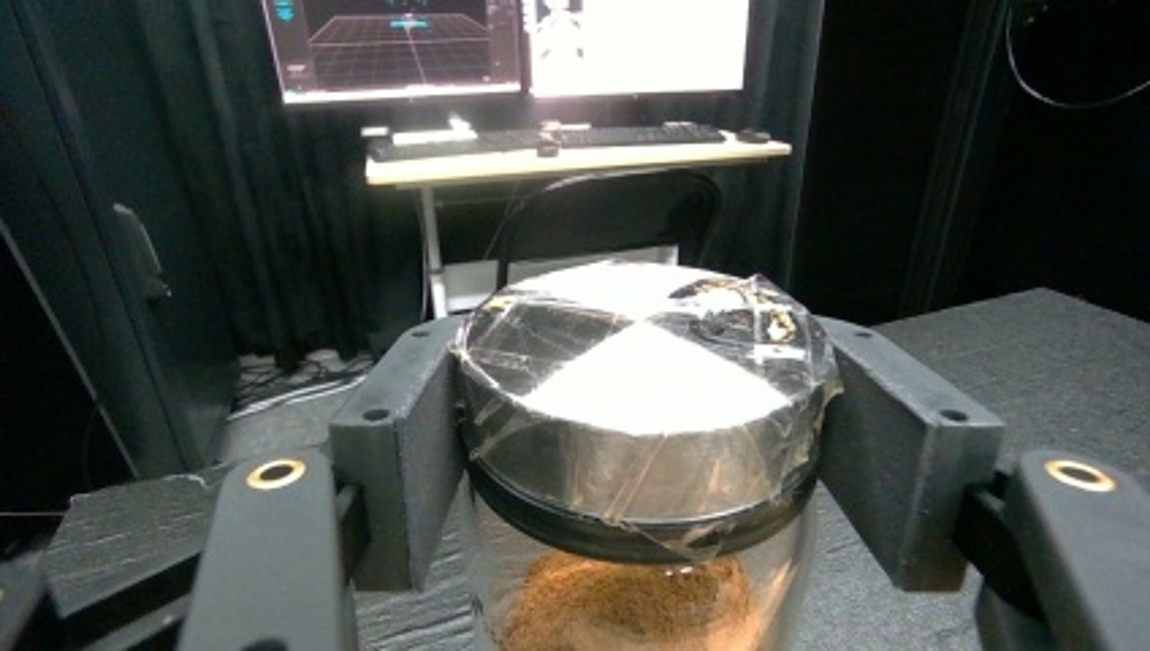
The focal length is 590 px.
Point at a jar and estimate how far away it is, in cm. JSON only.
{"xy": [649, 372], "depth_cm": 7.6}
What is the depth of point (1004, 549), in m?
0.06
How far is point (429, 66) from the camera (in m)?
1.60
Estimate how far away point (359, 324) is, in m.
2.02
